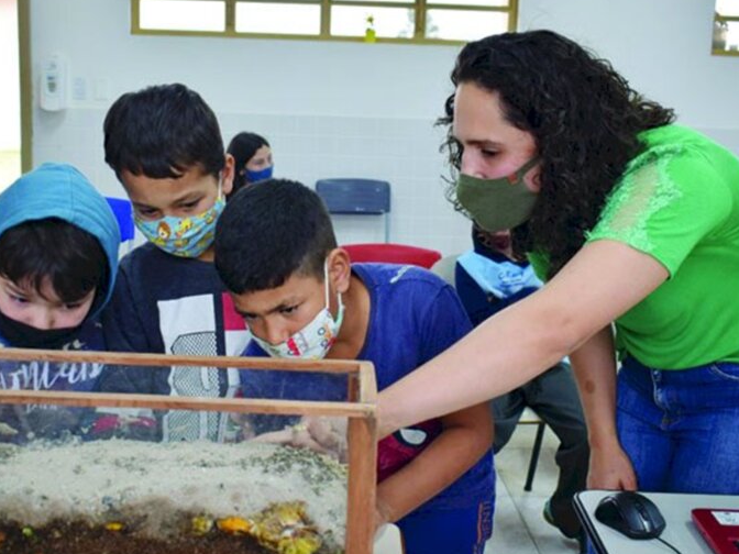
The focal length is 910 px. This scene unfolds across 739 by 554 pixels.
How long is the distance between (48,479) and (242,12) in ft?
14.9

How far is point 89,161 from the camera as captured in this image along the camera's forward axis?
5087mm

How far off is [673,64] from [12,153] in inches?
413

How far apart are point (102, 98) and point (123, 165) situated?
3.77 meters

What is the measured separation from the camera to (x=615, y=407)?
1583 millimetres

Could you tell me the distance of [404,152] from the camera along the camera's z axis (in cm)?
525

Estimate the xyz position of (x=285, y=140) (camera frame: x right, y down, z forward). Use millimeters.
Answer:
(-478, -776, 5161)

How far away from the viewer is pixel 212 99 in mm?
5075

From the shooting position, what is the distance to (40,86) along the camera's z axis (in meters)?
5.00

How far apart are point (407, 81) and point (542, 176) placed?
399cm

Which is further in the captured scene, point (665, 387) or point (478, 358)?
point (665, 387)

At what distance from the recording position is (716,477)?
1.44m

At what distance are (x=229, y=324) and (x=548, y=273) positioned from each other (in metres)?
0.54

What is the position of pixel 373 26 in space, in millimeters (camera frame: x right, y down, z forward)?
(20, -1402, 5125)

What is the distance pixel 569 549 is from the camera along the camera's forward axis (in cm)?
285

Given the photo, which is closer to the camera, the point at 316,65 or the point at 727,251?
the point at 727,251

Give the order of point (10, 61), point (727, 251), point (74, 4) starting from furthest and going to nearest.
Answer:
point (10, 61), point (74, 4), point (727, 251)

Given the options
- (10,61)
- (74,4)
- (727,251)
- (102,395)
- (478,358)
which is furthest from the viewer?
(10,61)

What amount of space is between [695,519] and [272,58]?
4239mm

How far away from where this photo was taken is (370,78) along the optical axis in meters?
5.16

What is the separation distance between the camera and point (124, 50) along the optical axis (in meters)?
5.01

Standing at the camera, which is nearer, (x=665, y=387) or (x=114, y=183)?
(x=665, y=387)

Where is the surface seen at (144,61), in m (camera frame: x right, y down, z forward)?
(-1.25, -1.20, 5.03)
